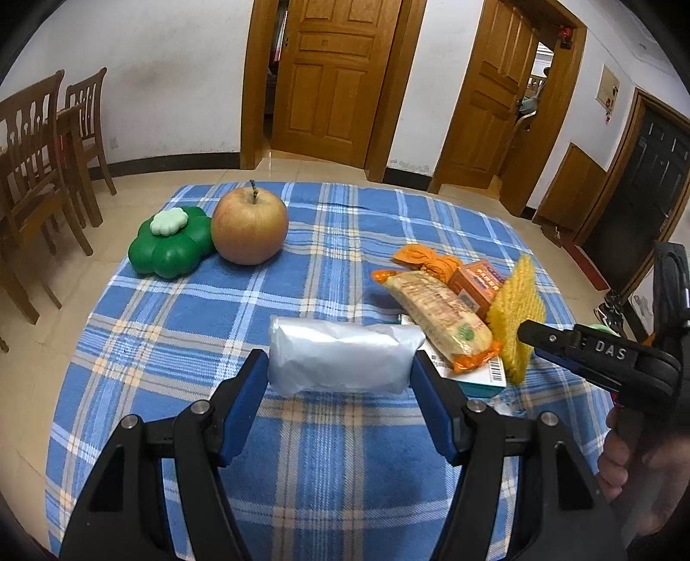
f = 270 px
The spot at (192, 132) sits 1.36 m from the camera.
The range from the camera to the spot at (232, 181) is 1.48 m.
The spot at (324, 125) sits 1.70 m from the camera.
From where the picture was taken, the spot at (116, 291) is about 0.17 m away.
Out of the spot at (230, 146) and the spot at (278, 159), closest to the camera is the spot at (230, 146).
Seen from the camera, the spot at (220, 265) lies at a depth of 0.22 m.
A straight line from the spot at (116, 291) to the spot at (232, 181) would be 1.54 m long.
